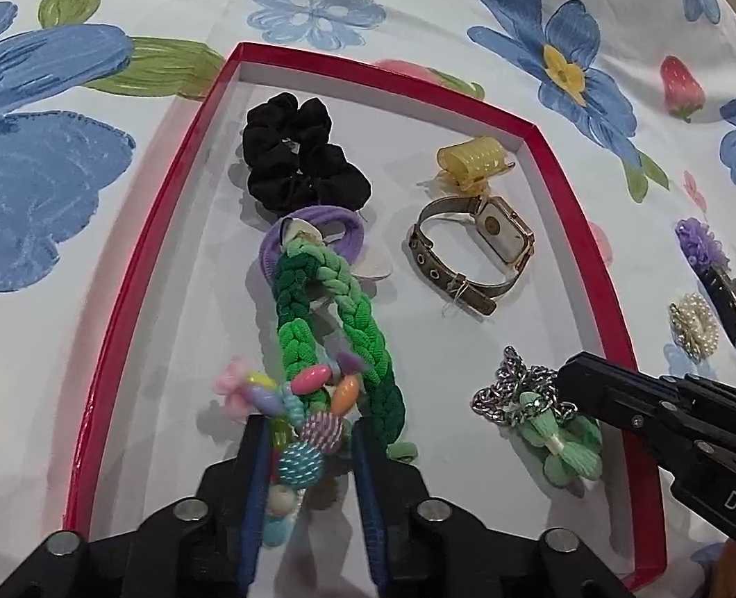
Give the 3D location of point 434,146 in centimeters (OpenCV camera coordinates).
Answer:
(4.3, -9.5, 25.7)

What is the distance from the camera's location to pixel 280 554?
0.109 m

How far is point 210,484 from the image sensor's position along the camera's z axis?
0.083 meters

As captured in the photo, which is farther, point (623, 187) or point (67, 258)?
point (623, 187)

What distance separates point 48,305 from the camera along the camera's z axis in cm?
11.8

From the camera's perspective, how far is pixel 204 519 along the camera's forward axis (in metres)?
0.068

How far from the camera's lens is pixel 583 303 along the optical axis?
214 millimetres

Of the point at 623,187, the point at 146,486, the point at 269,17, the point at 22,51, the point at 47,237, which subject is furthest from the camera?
the point at 623,187

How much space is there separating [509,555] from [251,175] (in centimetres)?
16.7

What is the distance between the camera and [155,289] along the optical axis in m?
0.137

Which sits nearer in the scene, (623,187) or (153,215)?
(153,215)

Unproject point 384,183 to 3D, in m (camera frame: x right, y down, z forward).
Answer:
(0.009, -0.061, 0.220)

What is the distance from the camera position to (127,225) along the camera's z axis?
14.7 cm

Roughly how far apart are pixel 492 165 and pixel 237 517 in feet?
0.691

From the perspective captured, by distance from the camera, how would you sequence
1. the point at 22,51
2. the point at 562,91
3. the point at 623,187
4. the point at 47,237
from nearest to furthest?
the point at 47,237 < the point at 22,51 < the point at 623,187 < the point at 562,91

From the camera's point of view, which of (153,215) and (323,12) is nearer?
(153,215)

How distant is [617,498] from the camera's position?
15.7 cm

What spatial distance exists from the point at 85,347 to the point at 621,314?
0.232 metres

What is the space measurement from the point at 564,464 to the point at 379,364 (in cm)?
8.9

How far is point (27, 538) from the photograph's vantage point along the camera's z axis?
0.080 meters

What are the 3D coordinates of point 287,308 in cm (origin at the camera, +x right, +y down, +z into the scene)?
(-2.6, 0.3, 14.0)

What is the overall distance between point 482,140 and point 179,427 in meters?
0.209

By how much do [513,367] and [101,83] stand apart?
0.248 meters
